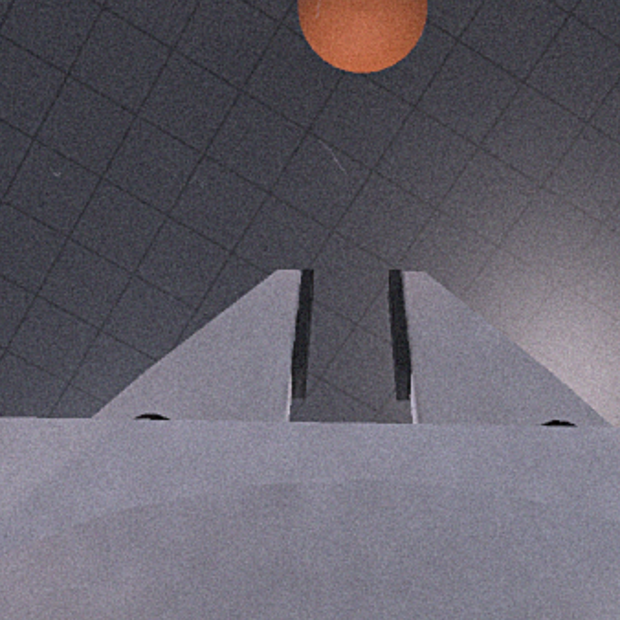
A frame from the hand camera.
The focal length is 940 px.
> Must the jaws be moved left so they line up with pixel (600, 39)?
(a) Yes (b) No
b
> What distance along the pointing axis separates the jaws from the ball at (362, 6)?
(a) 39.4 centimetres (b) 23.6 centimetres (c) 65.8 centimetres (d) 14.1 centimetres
d
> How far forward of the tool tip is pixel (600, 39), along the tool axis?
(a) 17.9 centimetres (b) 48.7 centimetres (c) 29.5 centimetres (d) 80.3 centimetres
a
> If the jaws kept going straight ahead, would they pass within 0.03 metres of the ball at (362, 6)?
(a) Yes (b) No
a
